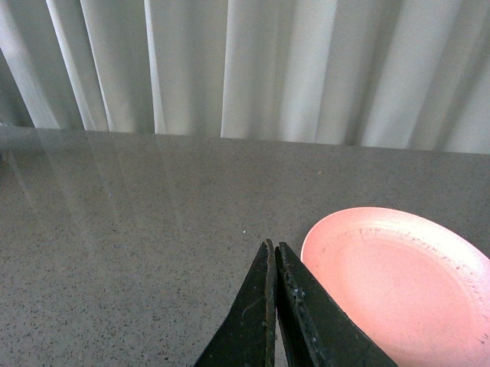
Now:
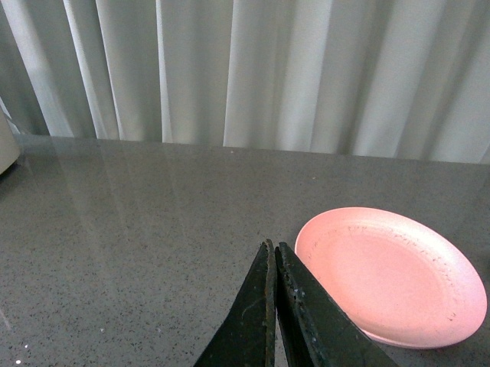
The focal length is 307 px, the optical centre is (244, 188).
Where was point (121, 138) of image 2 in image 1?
[110, 128]
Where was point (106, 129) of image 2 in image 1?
[94, 119]
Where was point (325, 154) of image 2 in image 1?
[331, 145]
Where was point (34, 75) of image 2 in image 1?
[13, 63]
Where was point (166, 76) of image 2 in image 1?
[157, 61]
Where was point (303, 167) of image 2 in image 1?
[308, 160]
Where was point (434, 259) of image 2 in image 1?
[458, 267]
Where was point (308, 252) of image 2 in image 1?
[316, 260]
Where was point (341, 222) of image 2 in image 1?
[351, 224]
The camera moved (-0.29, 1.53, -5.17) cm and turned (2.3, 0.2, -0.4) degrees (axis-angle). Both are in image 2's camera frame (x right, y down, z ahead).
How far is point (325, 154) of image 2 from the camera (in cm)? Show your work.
In image 1: (331, 145)
Lens distortion: small
Without the rotation = (331, 145) rotated by (-2.3, -0.2, 0.4) degrees = (330, 158)
Disparity in x = 330 - 325 = 5 px, too small to triangulate
Depth by eye: about 71.5 cm
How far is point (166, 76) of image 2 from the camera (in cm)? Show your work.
In image 1: (157, 61)
Lens distortion: small
Without the rotation = (157, 61) rotated by (-2.3, -0.2, 0.4) degrees = (158, 74)
Disparity in x = 158 - 166 = -8 px, too small to triangulate
Depth by eye: about 64.1 cm
